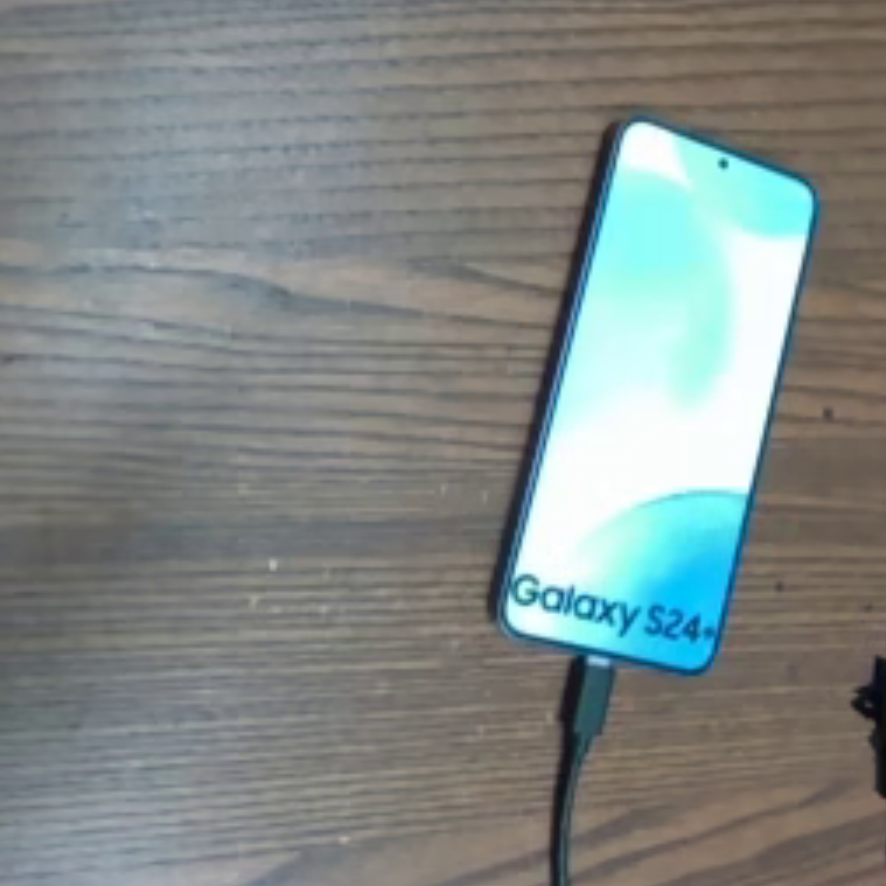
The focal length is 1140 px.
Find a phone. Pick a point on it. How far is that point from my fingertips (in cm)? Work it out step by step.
Where the fingertips would meet: at (341, 682), depth ~ 9.5 cm
Phone: at (656, 404), depth ~ 33.9 cm
Forward = object depth - fingertip depth = 33.9 - 9.5 = 24.4 cm
Right of the fingertips ~ 9.1 cm
Down from the fingertips ~ 0.4 cm
Total distance = sqrt(forward**2 + right**2 + down**2) = sqrt(24.4**2 + 9.1**2 + 0.4**2) = 26.0 cm
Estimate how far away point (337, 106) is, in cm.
32.0
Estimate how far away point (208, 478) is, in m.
0.306
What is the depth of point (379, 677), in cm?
31.9
